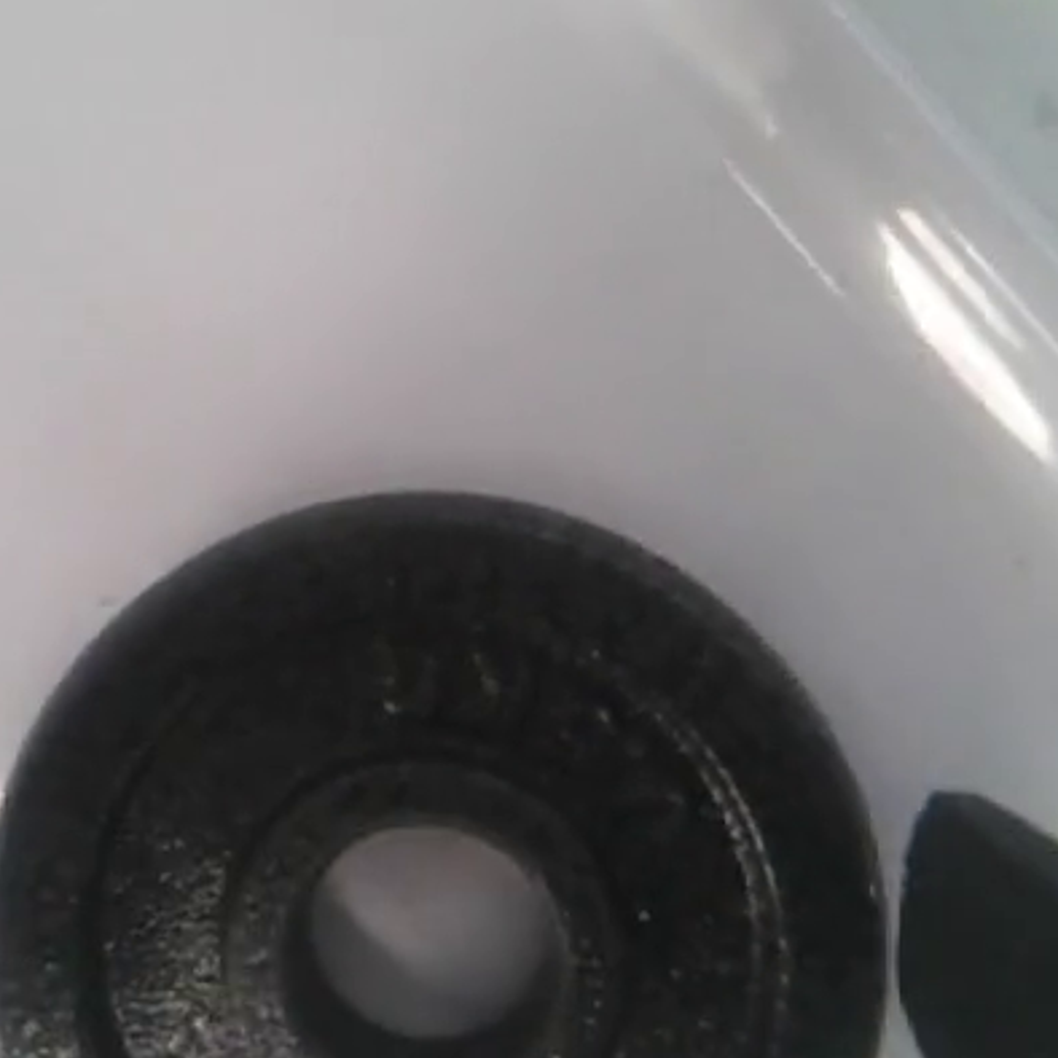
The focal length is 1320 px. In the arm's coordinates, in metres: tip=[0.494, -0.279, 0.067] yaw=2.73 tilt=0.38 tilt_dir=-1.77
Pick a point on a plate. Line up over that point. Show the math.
Plate: pixel (439, 892)
Going straight down, the gripper lands at: (414, 830)
Error right in the image ~ 0.002 m
Error up in the image ~ -0.007 m
Image right, in the arm's axes = (cos(yaw), sin(yaw)) = (cos(2.73), sin(2.73)) = (-0.916, 0.400)
Image up, in the arm's axes = (-sin(yaw), cos(yaw)) = (-0.400, -0.916)
Move = error right * image right + error up * image up = 0.002 * (-0.916, 0.400) + (-0.007) * (-0.400, -0.916) = (0.001, 0.007) m
Target = tip + move = (0.494, -0.279) + (0.001, 0.007) = (0.495, -0.272) m
Length of the move = sqrt(0.001**2 + 0.007**2) = 0.007 m
Lined up already (within 0.02 m)? 0.007 < 0.02, so yes
